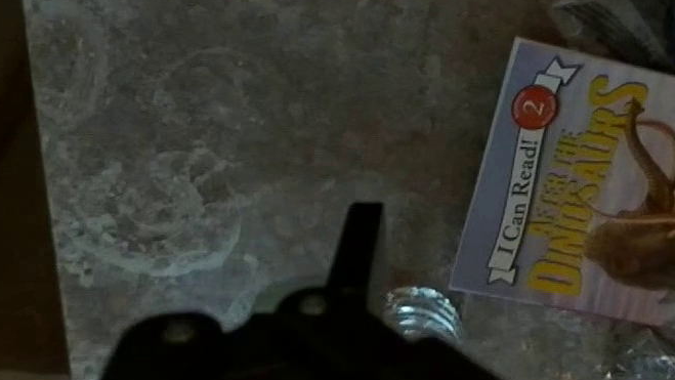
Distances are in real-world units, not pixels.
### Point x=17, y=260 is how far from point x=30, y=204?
9.8 cm.

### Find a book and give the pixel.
x=672, y=198

